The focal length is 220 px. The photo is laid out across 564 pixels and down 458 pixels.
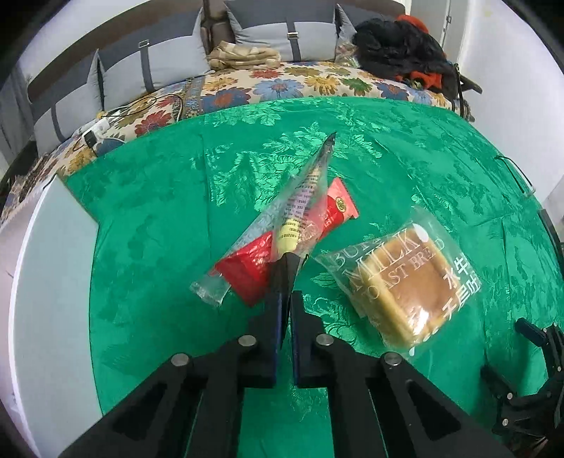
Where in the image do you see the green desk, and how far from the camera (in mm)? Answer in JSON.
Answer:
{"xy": [159, 211], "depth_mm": 218}

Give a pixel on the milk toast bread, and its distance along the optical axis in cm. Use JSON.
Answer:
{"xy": [405, 289], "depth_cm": 12.1}

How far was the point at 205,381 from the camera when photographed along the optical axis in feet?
0.20

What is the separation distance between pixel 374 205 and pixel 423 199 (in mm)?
75

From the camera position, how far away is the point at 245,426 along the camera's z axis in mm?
116

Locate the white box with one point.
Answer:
[46,282]

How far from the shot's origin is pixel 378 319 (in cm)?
13.0

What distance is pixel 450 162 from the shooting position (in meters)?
0.27

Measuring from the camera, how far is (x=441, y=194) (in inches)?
9.10

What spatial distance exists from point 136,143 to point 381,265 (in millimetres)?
426

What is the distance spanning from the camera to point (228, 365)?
0.06m

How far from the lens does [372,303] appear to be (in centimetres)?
13.0

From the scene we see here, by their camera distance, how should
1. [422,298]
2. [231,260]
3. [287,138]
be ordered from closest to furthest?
[422,298] < [231,260] < [287,138]

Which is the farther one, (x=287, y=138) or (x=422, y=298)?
(x=287, y=138)

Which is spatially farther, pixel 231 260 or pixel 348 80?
pixel 348 80

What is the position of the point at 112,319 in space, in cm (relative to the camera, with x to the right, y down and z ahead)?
(-16.8, 7.5, 15.3)

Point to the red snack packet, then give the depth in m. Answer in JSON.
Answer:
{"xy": [250, 267], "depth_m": 0.158}

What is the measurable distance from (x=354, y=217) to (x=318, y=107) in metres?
0.26

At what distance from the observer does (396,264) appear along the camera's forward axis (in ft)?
0.42

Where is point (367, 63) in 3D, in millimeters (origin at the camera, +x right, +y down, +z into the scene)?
(416, -903, 764)

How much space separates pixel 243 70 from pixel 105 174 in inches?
31.64
